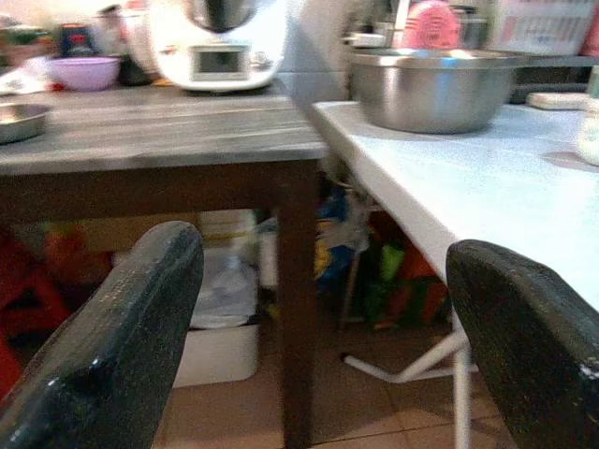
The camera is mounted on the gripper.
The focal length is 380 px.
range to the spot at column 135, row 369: 6.3 centimeters
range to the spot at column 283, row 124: 58.3 centimeters
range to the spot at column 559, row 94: 73.2 centimeters
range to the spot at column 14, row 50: 84.7 centimeters
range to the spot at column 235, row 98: 77.8 centimeters
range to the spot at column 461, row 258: 9.5 centimeters
